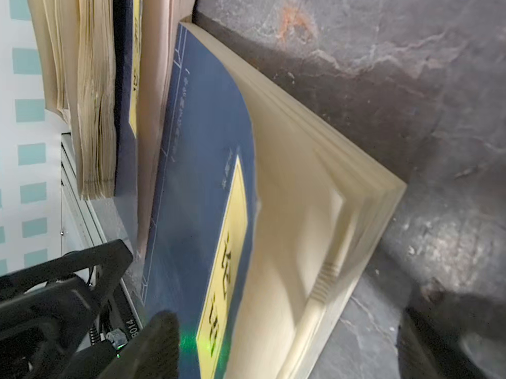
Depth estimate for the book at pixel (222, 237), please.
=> 12.5 cm.
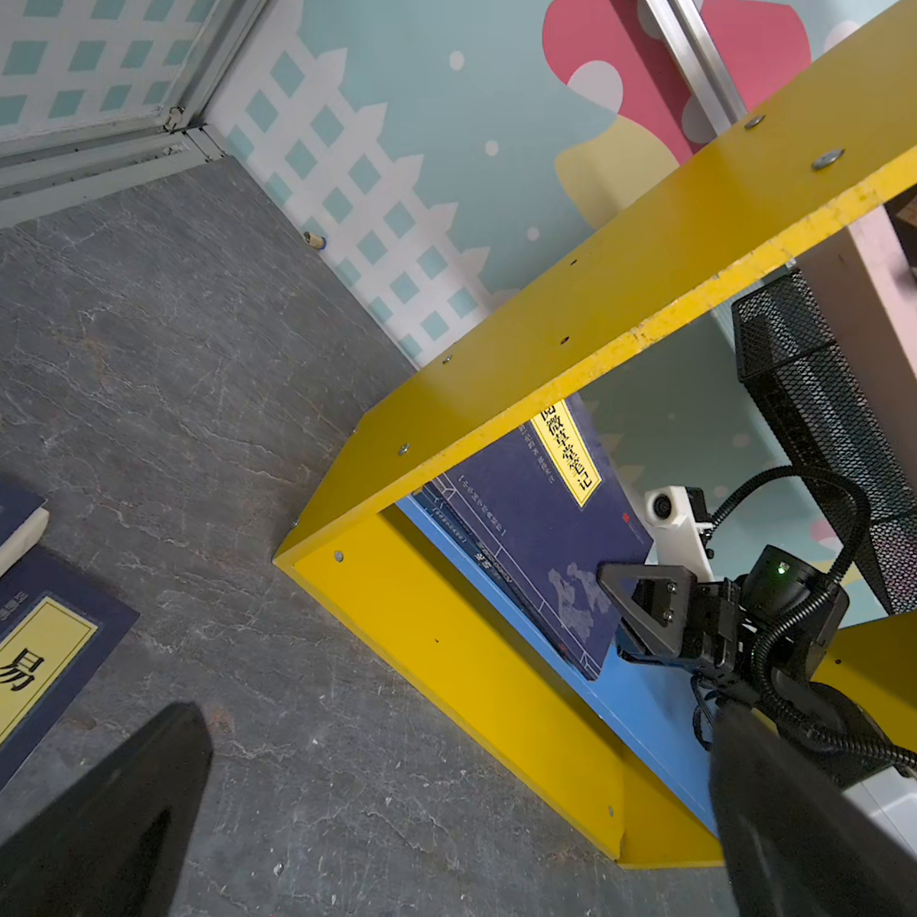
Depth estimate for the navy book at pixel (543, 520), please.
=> 37.4 cm.
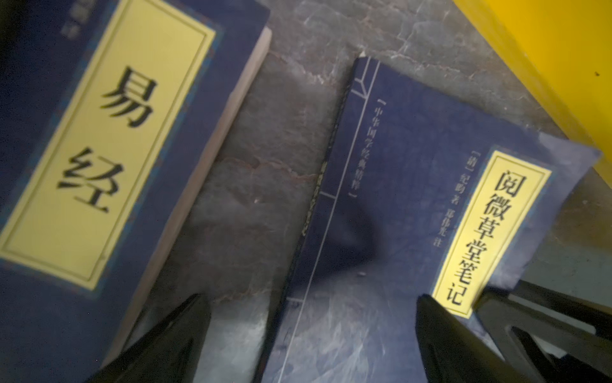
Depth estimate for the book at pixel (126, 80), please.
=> 7.0 cm.
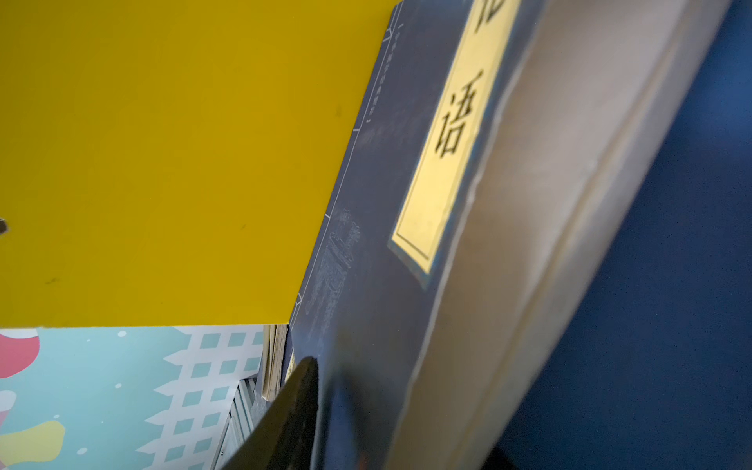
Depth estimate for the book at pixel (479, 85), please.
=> 6.6 cm.
